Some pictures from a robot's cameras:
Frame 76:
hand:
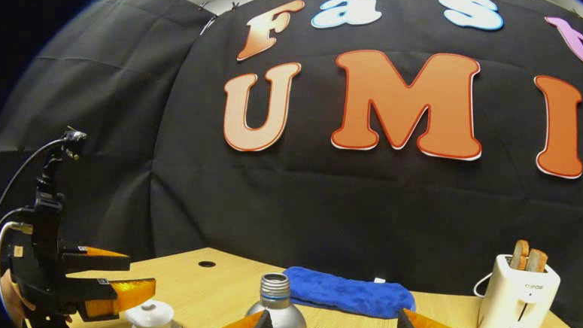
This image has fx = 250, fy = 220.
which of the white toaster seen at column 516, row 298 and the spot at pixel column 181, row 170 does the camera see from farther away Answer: spot at pixel column 181, row 170
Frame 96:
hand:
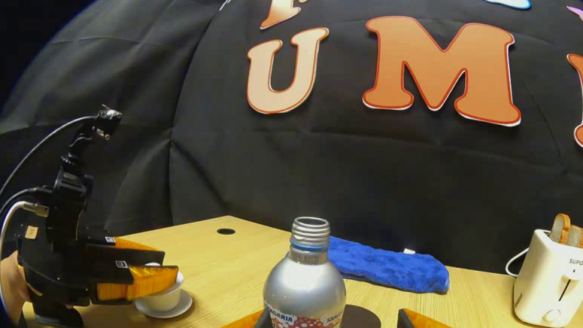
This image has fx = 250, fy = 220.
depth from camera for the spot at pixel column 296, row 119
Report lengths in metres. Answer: 0.613
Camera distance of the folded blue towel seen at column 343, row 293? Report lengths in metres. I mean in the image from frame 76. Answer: 0.407
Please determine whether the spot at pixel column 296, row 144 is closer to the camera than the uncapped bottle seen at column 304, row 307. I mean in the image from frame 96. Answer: No.
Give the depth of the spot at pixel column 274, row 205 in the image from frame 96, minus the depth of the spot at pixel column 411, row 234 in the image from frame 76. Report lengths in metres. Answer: 0.186
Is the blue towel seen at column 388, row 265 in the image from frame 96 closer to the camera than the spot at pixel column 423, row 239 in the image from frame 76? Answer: Yes.
